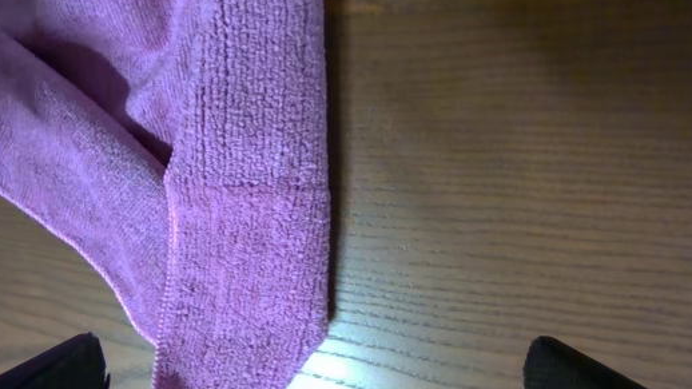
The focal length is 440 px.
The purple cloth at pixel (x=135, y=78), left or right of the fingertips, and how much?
left by 8.5 cm
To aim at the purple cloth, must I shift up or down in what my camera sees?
up
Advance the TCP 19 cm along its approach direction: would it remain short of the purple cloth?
no
